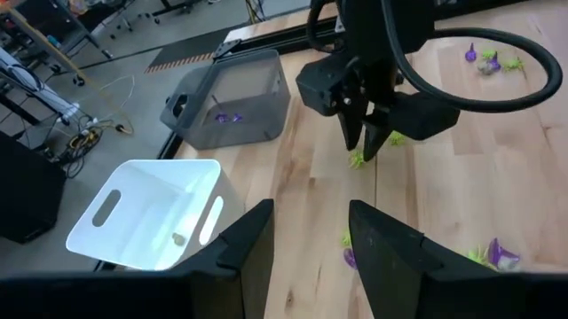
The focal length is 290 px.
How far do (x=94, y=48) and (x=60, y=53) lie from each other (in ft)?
3.542

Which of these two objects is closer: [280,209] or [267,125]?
[280,209]

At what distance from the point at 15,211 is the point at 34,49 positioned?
334.2 centimetres

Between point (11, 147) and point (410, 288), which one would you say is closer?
point (410, 288)

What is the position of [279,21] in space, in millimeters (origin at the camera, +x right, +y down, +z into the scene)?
(-18, -348, 708)

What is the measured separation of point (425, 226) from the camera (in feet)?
0.964

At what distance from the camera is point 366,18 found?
0.659 ft

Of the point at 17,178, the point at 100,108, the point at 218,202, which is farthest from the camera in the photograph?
the point at 100,108

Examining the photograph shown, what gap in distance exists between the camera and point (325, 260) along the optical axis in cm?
31.0

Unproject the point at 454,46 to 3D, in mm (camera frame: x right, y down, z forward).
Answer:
(260, -179, 440)

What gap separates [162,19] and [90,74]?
4.105 ft

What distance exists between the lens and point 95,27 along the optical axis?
163.21 inches

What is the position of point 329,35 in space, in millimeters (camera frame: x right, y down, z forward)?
(85, -250, 561)

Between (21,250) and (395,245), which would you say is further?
(21,250)

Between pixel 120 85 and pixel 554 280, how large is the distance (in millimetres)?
3755

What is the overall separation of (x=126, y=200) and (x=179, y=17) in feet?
13.732

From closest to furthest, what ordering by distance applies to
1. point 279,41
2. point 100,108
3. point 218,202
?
point 218,202, point 279,41, point 100,108

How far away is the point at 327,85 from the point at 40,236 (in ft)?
8.251

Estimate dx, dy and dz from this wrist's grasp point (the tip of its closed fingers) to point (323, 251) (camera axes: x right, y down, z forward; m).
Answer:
(0.031, 0.079, 0.207)

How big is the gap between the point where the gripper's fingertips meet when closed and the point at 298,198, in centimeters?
26.3

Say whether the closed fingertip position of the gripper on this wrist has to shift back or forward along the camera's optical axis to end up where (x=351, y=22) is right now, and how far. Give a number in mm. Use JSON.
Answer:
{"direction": "forward", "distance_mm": 96}

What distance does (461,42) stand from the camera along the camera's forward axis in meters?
0.440

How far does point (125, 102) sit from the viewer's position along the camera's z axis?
2848 millimetres

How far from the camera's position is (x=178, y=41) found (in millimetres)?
3361

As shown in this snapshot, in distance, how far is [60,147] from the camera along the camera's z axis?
2.670 metres

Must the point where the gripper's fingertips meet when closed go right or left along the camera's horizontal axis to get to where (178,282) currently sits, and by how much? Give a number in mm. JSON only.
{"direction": "left", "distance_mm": 23}

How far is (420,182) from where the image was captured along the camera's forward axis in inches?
12.81
